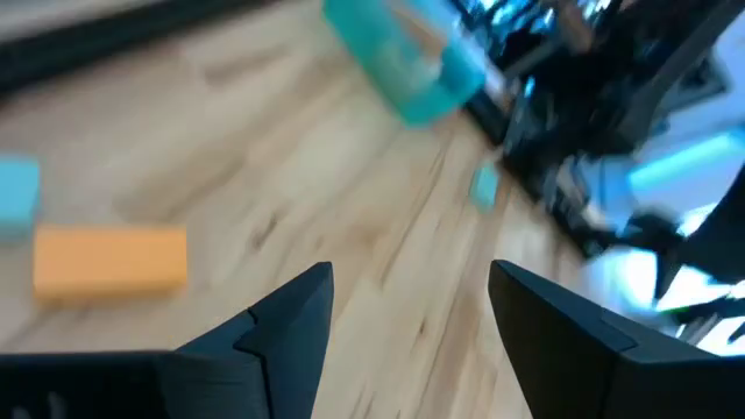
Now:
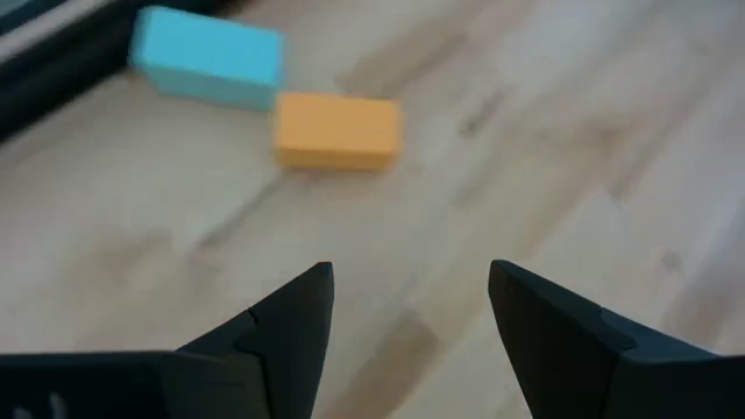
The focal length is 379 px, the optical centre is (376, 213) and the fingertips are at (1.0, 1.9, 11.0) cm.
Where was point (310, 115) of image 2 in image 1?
[81, 250]
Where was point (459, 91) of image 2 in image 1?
[243, 209]
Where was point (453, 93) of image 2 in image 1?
[237, 212]
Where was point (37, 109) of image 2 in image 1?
out of view
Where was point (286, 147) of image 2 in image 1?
[48, 283]
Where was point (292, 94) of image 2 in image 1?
[57, 229]
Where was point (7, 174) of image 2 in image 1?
out of view
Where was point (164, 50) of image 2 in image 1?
out of view
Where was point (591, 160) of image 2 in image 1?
[359, 258]
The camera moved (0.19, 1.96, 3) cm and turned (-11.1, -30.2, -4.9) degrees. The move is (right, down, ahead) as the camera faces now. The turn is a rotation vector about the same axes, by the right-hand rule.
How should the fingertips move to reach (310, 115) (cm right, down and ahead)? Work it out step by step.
In image 1: (81, 250)
Lens distortion: small
Corrected for the turn = (81, 250) rotated by (11.1, 30.2, 4.9) degrees = (326, 162)
Parallax in y = 162 - 115 = 47 px
Pixels from centre = 162 - 213 = -51 px
Depth = (focal length * move down - pixels from centre * move ahead) / parallax = (379 * 1.96 - (-51) * 3) / 47 = (742.84 - (-153)) / 47 = 895.84 / 47 = 19.1 cm
Right of the camera = (x - centre x) * depth / focal length = (310 - 376) * 19.1 / 379 = -3.3 cm
Down from the camera = (y - centre y) * depth / focal length = (115 - 213) * 19.1 / 379 = -4.9 cm
From the fingertips = (right, down, depth) - fingertips = (-3.3, -4.9, 19.1) - (1.0, 1.9, 11.0) = (-4.3, -6.8, 8.1) cm
Between the fingers? no
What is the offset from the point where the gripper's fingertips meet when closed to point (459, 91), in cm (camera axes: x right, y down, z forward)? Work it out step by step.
In image 1: (243, 209)
Lens distortion: small
Corrected for the turn = (243, 209) rotated by (11.1, 30.2, 4.9) degrees = (453, 132)
Parallax in y = 132 - 91 = 41 px
Pixels from centre = 132 - 213 = -81 px
Depth = (focal length * move down - pixels from centre * move ahead) / parallax = (379 * 1.96 - (-81) * 3) / 41 = (742.84 - (-243)) / 41 = 985.84 / 41 = 24.0 cm
Right of the camera = (x - centre x) * depth / focal length = (459 - 376) * 24.0 / 379 = 5.3 cm
Down from the camera = (y - centre y) * depth / focal length = (91 - 213) * 24.0 / 379 = -7.7 cm
From the fingertips = (right, down, depth) - fingertips = (5.3, -7.7, 24.0) - (1.0, 1.9, 11.0) = (4.3, -9.6, 13.0) cm
Between the fingers? no
